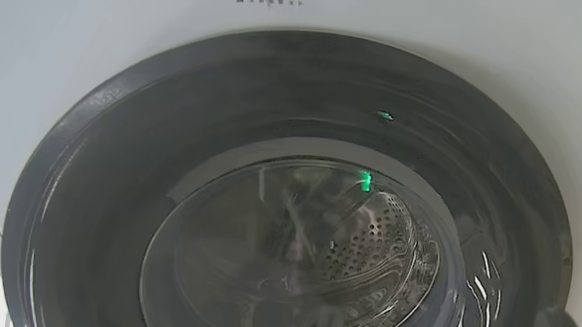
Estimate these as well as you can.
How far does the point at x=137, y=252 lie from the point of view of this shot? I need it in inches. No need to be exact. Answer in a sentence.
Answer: From the lens, the point at x=137, y=252 is about 17 in away.
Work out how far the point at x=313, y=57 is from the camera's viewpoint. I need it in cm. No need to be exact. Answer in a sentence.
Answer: The camera sees the point at x=313, y=57 at a depth of 35 cm.
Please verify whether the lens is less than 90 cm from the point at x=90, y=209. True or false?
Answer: true
